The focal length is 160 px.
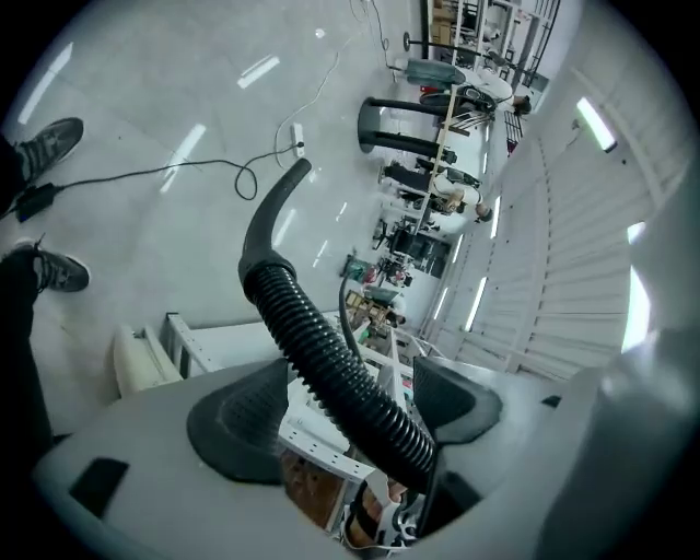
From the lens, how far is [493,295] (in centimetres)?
305.7

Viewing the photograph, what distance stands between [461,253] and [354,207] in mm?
5498

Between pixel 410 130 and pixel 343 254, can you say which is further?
pixel 410 130

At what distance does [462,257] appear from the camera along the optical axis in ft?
18.266

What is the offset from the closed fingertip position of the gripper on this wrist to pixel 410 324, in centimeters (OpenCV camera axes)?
(230.0, 173.5, 616.1)

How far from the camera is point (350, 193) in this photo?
162.2 cm

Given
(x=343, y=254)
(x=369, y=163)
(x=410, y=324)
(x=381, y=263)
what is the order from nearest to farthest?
(x=369, y=163), (x=343, y=254), (x=381, y=263), (x=410, y=324)

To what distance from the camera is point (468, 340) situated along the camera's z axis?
133.31 inches

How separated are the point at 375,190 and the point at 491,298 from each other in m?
3.405

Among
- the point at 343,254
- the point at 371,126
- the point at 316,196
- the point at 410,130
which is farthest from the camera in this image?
the point at 410,130

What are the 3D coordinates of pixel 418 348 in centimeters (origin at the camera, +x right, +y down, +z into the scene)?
(94.2, 99.0, 218.7)

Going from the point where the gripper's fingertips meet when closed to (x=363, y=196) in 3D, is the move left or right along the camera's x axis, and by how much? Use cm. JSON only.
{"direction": "right", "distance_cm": 13.3}

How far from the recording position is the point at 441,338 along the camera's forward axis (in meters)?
5.101

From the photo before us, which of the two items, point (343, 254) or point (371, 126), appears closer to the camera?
point (371, 126)

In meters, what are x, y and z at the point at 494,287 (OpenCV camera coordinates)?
(3.266, 0.179, 3.127)

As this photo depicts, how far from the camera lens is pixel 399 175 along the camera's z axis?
211.6 cm

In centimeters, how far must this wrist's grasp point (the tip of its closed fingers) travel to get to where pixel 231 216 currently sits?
83.9

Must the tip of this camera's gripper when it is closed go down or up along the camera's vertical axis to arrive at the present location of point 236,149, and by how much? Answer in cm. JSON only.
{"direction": "up", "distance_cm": 59.7}

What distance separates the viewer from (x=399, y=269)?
515.2cm

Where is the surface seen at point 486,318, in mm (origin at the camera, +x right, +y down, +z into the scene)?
(2943, 873, 3033)

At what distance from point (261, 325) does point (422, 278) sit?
615.5 centimetres

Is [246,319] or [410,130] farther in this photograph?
[410,130]

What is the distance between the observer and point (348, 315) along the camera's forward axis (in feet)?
9.377

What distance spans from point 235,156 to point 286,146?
0.994 ft

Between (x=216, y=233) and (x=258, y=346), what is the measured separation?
69.8 cm

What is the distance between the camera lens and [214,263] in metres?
0.646

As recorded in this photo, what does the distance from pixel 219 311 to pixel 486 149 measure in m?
8.744
